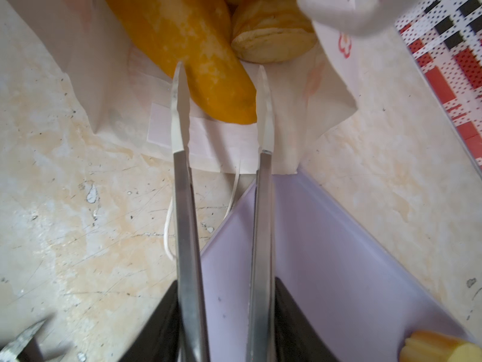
Starting from the current fingertip position, how should the arm move in the gripper frame to reach the round bun seen at column 271, row 40?
4.6 centimeters to the right, then 10.8 centimeters up, then 14.8 centimeters forward
Work out how far the gripper fingertips are from the long orange loaf seen at column 189, row 46.
about 17.2 centimeters
